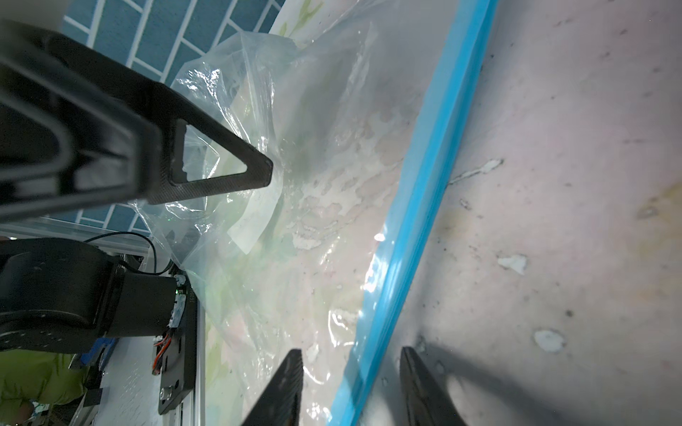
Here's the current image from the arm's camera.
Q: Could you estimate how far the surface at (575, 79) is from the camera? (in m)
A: 0.086
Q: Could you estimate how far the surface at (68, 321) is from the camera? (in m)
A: 0.206
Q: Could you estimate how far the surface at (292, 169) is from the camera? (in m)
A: 0.206
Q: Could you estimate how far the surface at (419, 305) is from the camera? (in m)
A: 0.103
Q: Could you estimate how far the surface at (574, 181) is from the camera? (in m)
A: 0.079
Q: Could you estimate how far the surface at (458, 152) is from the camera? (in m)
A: 0.108
